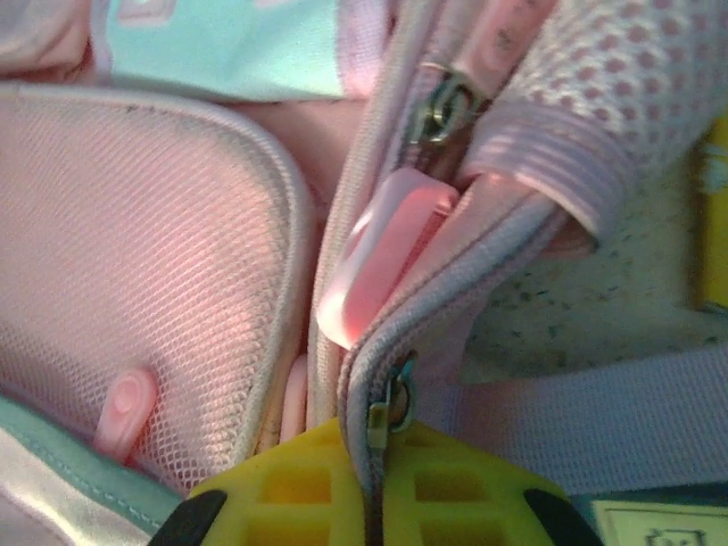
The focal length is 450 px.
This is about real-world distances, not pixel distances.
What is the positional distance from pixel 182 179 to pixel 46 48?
0.311 feet

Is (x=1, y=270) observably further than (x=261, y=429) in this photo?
Yes

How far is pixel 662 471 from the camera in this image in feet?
0.33

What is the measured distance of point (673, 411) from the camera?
0.10m

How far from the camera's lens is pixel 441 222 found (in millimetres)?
71

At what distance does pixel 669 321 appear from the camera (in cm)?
11.9

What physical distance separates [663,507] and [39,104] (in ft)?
0.68

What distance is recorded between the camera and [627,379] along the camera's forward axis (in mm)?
111

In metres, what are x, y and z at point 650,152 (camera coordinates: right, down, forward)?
(0.043, -0.019, 0.067)

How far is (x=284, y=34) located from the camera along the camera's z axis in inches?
4.27

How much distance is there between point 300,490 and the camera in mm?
72

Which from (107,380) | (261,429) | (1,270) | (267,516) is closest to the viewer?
(267,516)

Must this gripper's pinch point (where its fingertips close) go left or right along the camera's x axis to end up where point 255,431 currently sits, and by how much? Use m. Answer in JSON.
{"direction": "left", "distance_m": 0.025}

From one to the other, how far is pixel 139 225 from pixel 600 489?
5.19 inches

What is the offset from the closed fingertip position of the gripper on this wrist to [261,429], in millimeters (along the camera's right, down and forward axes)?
(-24, -2, 2)

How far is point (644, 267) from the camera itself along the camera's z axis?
122 mm

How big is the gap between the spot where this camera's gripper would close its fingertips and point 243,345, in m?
0.04

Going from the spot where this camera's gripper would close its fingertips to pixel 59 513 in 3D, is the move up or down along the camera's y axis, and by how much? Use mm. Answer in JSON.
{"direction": "down", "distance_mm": 25}

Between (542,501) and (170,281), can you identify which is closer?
(542,501)

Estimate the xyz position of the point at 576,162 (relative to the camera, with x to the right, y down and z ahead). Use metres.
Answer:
(0.030, -0.016, 0.063)

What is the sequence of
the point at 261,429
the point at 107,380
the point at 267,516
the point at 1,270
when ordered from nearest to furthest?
the point at 267,516, the point at 261,429, the point at 107,380, the point at 1,270

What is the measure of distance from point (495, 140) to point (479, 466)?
5.1 centimetres

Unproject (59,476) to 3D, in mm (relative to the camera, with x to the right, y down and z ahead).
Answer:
(-78, 50, 112)

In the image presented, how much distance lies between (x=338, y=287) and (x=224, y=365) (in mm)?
45

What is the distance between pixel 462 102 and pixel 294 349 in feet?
0.19

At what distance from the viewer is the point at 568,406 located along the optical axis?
112mm

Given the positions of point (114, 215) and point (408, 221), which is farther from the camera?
point (114, 215)
